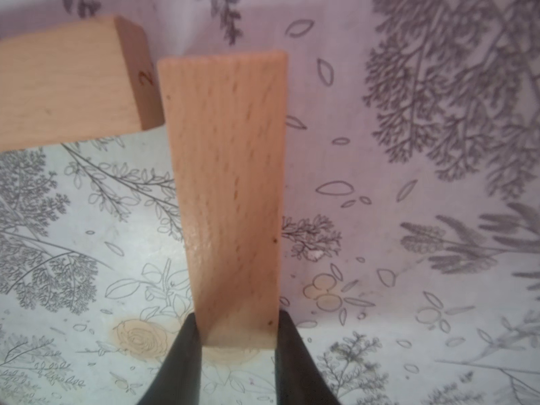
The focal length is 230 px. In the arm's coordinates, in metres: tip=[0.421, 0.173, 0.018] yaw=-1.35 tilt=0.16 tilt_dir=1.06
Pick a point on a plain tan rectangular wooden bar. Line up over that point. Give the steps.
Plain tan rectangular wooden bar: pixel (59, 85)
Going straight down, the gripper lands at: (237, 328)
Gap right in the image ~ -0.044 m
Gap up in the image ~ 0.086 m
Image right, in the arm's axes = (cos(yaw), sin(yaw)) = (cos(-1.35), sin(-1.35)) = (0.219, -0.976)
Image up, in the arm's axes = (-sin(yaw), cos(yaw)) = (0.976, 0.219)
Move = gap right * image right + gap up * image up = -0.044 * (0.219, -0.976) + 0.086 * (0.976, 0.219) = (0.074, 0.062) m
New position = tip + move = (0.421, 0.173) + (0.074, 0.062) = (0.495, 0.235) m
Length of the move = sqrt(0.074**2 + 0.062**2) = 0.097 m
Lined up before the move (within 0.02 m)? 0.097 >= 0.02, so no
